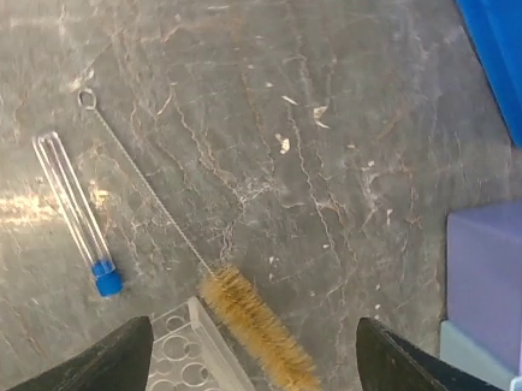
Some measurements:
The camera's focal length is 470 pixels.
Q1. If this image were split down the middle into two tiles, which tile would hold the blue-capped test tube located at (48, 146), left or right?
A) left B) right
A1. A

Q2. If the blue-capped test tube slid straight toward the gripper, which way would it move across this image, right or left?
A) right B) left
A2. A

